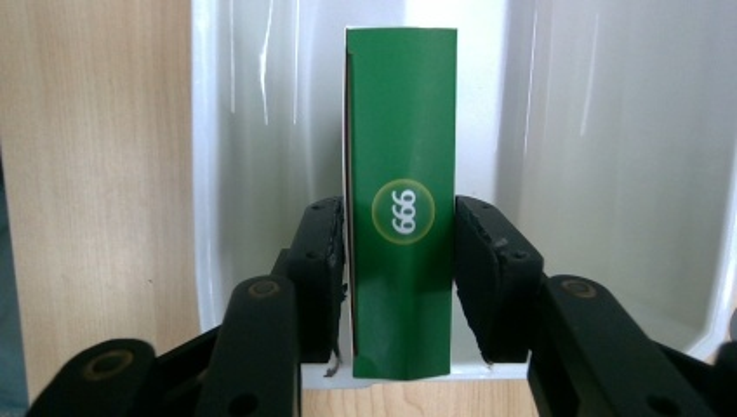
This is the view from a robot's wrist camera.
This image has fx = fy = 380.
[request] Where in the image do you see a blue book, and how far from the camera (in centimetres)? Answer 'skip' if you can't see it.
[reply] skip
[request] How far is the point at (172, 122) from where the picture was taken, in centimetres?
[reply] 22.6 centimetres
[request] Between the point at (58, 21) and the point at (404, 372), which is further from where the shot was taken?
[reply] the point at (58, 21)
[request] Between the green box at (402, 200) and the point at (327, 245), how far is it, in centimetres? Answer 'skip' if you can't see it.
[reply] 2.2 centimetres
